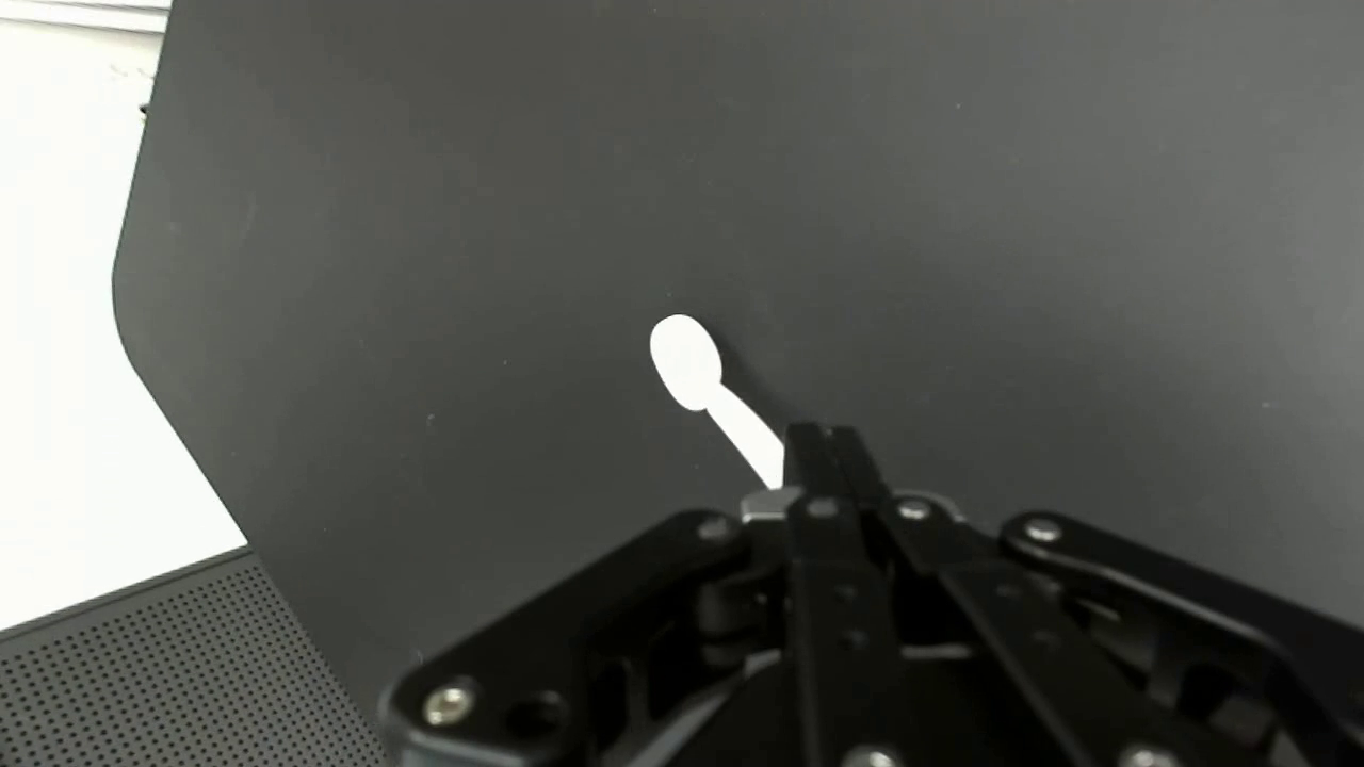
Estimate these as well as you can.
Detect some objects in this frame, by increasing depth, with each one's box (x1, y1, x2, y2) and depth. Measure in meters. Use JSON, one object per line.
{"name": "white plastic spoon", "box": [650, 314, 784, 488], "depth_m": 0.286}
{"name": "black perforated panel", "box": [0, 553, 386, 767], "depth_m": 0.815}

